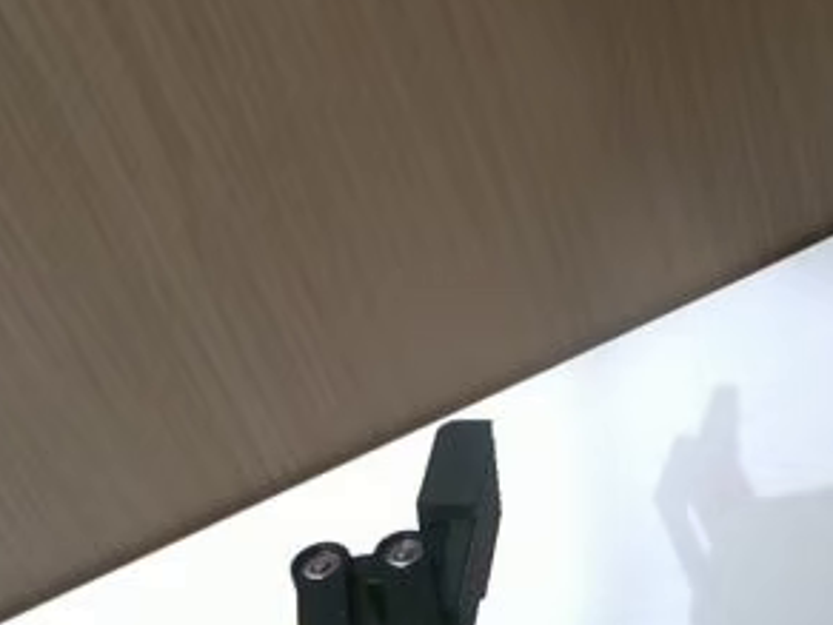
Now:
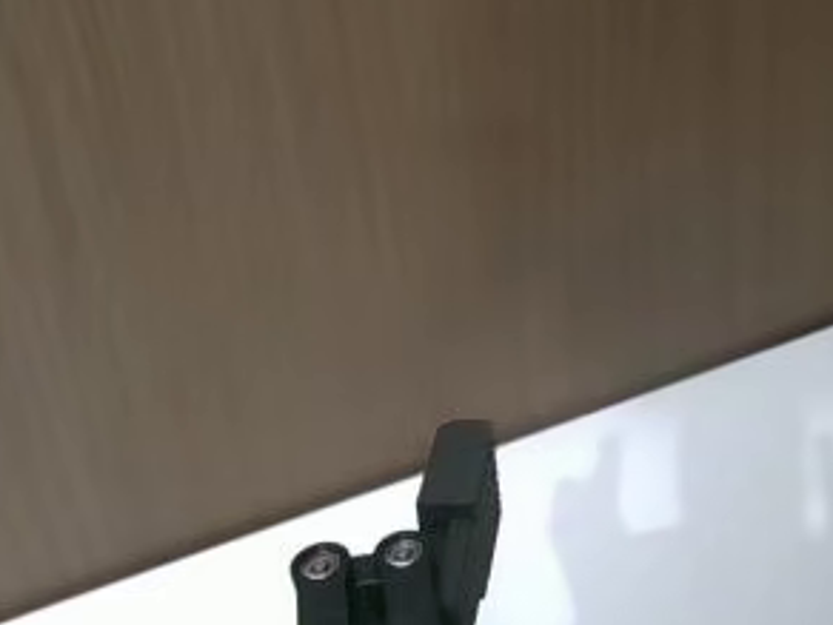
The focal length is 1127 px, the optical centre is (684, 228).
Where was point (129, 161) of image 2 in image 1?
[224, 67]
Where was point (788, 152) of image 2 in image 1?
out of view
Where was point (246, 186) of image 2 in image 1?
[344, 80]
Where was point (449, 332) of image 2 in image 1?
[578, 210]
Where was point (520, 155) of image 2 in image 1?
[621, 14]
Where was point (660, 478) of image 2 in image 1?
[817, 335]
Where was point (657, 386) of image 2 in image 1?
[811, 248]
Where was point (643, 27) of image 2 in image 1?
out of view
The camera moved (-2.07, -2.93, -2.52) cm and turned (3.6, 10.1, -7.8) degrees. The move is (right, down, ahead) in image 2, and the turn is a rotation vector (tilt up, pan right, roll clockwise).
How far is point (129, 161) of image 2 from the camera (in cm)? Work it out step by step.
In image 1: (224, 67)
Lens distortion: small
Corrected for the turn = (224, 67) rotated by (-3.6, -10.1, 7.8) degrees = (2, 47)
Parallax in x = 2 - 129 = -127 px
Pixels from centre = 2 - 684 = -682 px
Depth = (focal length × move right - pixels from centre × move ahead) / parallax = (1127 × (-2.07) - (-682) × (-2.52)) / (-127) = (-2332.89 - 1718.64) / (-127) = -4051.53 / (-127) = 31.9 cm
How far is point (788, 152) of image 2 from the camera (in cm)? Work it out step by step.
In image 1: out of view, so can't triangulate
Estimated depth ≈ 46.5 cm
